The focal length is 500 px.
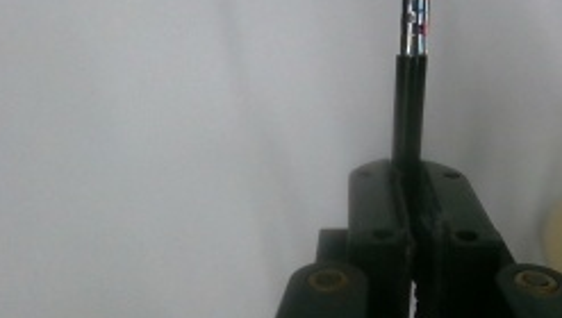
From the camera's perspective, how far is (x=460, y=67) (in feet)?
0.567

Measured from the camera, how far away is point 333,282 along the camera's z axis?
73mm

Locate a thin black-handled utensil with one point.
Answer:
[410, 103]

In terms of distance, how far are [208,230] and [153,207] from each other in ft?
0.065

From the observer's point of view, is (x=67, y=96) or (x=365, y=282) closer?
(x=365, y=282)

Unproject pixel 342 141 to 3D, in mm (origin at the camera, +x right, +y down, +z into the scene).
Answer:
(22, -6, 173)

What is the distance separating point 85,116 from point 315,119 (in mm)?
77

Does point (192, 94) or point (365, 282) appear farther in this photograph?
point (192, 94)

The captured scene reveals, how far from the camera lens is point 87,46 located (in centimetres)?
17.9

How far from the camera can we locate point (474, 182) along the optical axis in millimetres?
170

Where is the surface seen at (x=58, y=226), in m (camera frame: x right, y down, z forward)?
(-0.073, 0.023, 0.175)

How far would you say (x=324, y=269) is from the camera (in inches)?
2.98

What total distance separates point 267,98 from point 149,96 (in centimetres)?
4.0

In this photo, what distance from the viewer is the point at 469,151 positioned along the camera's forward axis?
171mm

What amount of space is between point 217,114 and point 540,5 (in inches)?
4.88

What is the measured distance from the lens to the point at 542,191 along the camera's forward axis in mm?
168

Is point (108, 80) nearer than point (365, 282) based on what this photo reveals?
No

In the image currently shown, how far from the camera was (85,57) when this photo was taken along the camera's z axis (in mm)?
179
